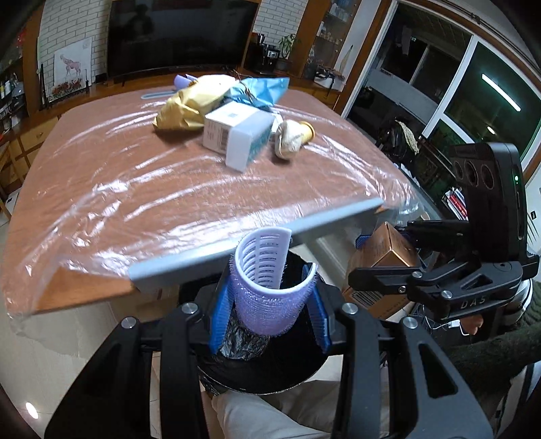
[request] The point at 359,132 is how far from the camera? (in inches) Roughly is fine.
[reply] 18 in
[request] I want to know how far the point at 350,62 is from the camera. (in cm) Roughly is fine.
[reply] 196 cm
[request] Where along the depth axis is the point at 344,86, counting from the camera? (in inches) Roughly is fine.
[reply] 88 in
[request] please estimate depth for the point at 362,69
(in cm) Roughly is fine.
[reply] 192 cm
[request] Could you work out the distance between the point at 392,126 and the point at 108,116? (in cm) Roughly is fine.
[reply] 197 cm
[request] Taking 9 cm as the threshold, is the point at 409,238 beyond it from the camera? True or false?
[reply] True
